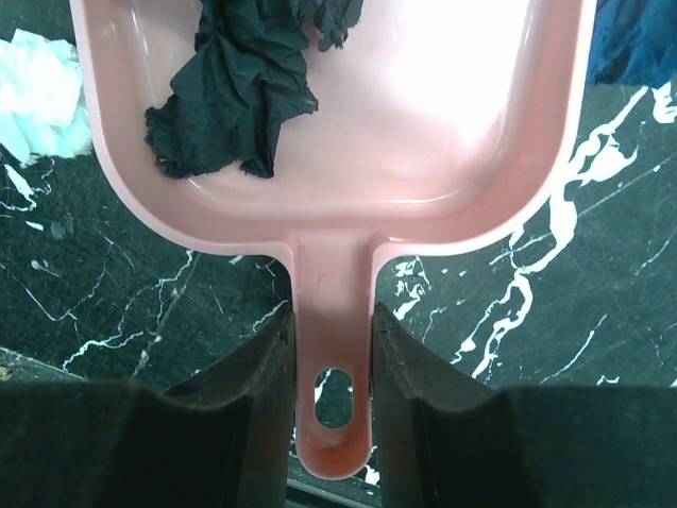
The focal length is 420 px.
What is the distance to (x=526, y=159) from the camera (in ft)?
0.43

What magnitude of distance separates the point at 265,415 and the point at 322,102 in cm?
10.6

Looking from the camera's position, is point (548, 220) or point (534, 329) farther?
point (534, 329)

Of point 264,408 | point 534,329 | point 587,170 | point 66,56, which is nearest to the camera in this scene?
point 264,408

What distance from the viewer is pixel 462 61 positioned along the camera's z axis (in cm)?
13.7

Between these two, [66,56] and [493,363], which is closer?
[66,56]

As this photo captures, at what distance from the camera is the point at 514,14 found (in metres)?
0.13

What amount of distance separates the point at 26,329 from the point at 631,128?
0.861ft

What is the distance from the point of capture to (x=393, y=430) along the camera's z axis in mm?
75

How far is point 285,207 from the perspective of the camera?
150mm

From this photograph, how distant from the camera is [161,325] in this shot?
0.18 m

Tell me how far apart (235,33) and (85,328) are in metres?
0.14

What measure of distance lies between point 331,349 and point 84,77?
0.355ft

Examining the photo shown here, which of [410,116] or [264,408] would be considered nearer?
[264,408]

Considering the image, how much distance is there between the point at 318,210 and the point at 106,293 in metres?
0.10

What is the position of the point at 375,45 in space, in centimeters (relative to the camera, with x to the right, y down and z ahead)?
(1.2, -6.8, 13.6)

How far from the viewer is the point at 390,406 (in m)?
0.08

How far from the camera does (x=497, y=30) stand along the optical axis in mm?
133

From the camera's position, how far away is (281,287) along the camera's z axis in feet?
0.58

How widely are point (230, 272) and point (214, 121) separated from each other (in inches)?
2.69

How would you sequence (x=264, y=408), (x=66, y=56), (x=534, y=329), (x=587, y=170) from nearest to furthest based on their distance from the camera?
(x=264, y=408) < (x=66, y=56) < (x=587, y=170) < (x=534, y=329)

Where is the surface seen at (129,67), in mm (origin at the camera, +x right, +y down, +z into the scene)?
(-66, -58, 130)

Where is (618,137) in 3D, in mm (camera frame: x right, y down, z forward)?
(110, -46, 162)
